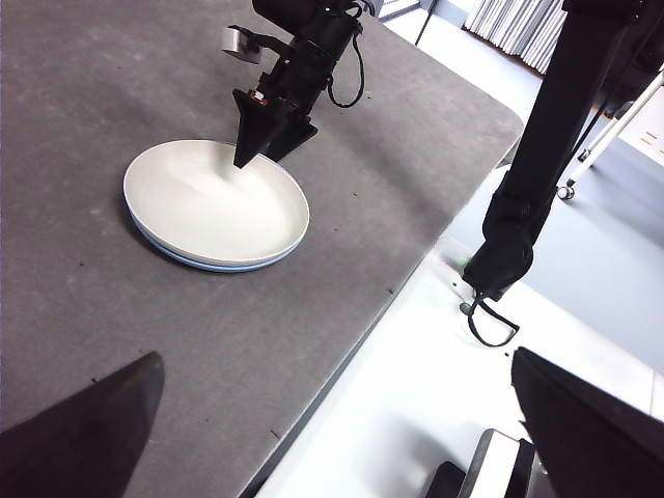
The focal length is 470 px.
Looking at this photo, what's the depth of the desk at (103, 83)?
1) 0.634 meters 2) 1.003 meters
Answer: 1
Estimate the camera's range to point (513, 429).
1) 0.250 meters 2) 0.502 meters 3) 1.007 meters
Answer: 2
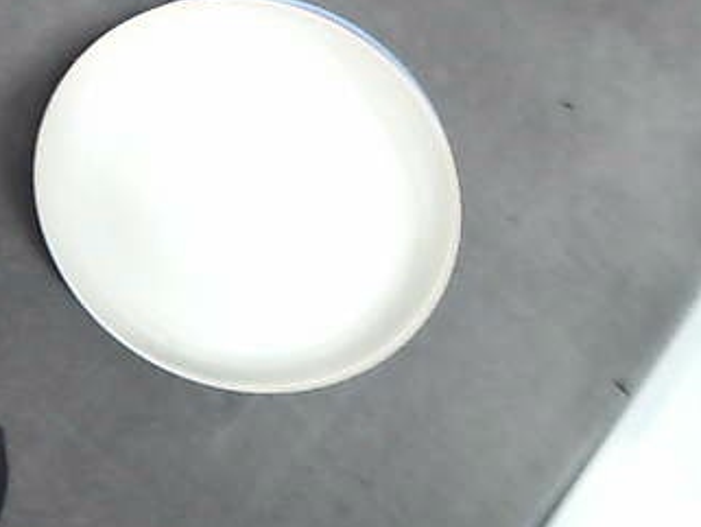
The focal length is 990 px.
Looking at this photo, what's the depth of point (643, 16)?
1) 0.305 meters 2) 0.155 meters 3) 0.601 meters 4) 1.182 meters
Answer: 3
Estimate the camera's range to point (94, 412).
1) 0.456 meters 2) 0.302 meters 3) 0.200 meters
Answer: 1
